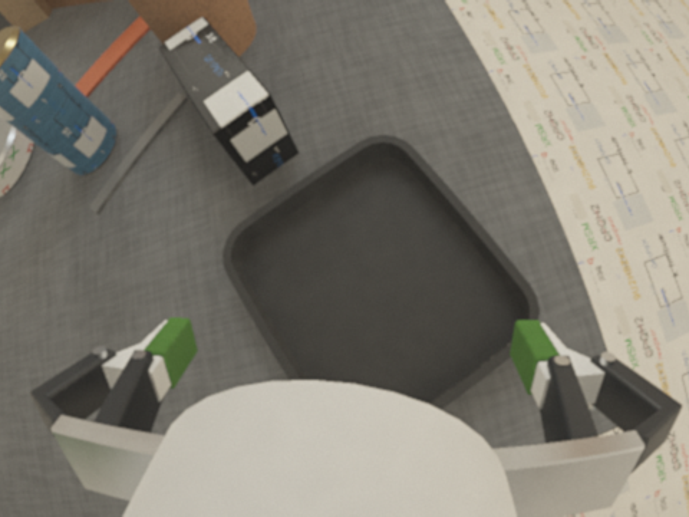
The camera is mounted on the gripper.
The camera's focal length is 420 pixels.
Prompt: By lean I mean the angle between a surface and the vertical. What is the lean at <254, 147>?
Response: 0°

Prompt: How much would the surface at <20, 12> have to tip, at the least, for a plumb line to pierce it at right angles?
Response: 90°

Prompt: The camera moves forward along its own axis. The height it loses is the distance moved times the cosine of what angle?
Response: 20°

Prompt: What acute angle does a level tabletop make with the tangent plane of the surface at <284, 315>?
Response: 0°

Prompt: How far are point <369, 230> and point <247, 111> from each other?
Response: 3.7 in

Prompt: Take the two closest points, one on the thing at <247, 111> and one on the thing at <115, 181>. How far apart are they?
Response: 0.3 in

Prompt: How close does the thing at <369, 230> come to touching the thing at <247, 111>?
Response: 1.2 in

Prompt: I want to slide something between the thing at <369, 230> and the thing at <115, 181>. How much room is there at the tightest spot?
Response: 4.9 in

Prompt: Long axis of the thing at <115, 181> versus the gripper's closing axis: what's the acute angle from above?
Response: 57°

